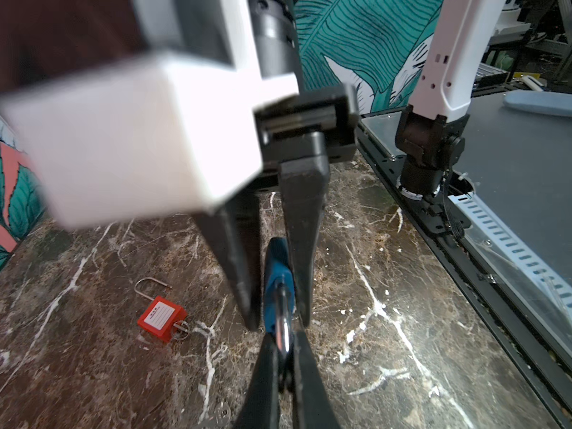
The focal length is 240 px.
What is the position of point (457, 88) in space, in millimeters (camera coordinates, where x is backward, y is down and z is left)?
(-302, -151, -218)

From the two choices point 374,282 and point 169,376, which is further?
point 374,282

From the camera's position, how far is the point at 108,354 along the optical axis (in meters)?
0.311

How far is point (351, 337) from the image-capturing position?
0.973 feet

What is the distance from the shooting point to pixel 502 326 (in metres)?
0.291

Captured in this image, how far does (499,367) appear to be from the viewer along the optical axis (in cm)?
26.3

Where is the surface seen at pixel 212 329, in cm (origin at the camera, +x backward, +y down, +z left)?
(-32.0, 14.0, 9.6)

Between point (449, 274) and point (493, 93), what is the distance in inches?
25.79

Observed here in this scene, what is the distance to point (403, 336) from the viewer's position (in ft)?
0.958

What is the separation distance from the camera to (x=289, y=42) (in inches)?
4.72

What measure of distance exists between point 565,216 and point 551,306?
0.178m

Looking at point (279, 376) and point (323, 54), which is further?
point (323, 54)

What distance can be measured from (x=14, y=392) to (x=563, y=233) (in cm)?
75.9

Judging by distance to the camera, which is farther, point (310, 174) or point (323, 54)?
point (323, 54)

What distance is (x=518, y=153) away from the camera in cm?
49.2

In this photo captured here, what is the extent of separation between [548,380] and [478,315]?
0.236 feet

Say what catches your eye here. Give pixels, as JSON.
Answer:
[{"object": "key ring", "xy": [181, 328]}]

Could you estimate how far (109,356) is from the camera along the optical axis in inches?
12.20
